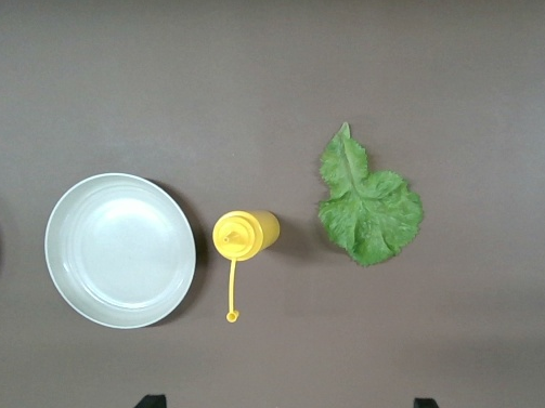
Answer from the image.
Query: The arm nudges the leaf directly toward the yellow bottle at 243,234. In which image direction does the leaf move, right or left?
Result: left
Query: Moving the leaf the least distance sideways to touch a side border, which border, left or right, would it touch?
Result: right
